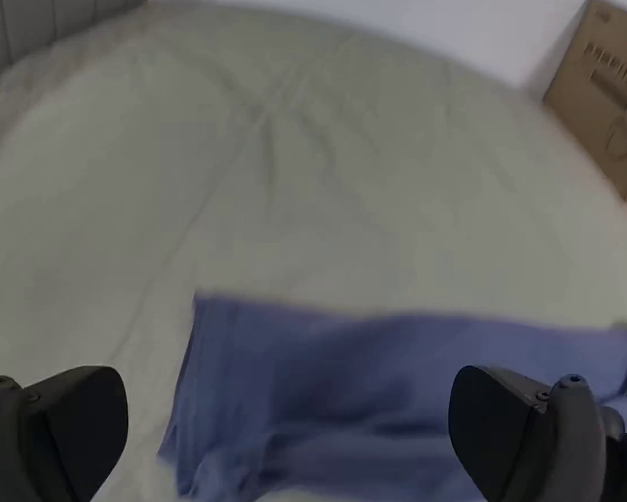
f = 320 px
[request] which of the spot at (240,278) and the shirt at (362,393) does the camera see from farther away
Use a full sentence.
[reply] When the spot at (240,278) and the shirt at (362,393) are compared by camera distance, the farther is the spot at (240,278).
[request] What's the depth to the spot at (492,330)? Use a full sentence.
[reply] The depth of the spot at (492,330) is 10.7in.
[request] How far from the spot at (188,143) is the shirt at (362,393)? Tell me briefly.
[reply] Straight-line distance, the shirt at (362,393) to the spot at (188,143): 11.7in.
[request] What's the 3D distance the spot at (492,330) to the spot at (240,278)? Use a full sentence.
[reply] The Euclidean distance from the spot at (492,330) to the spot at (240,278) measures 9.2in.
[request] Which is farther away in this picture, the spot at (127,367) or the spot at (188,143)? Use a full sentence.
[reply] Of the spot at (127,367) and the spot at (188,143), the more remote from the camera is the spot at (188,143).
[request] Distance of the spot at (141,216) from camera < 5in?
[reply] No.
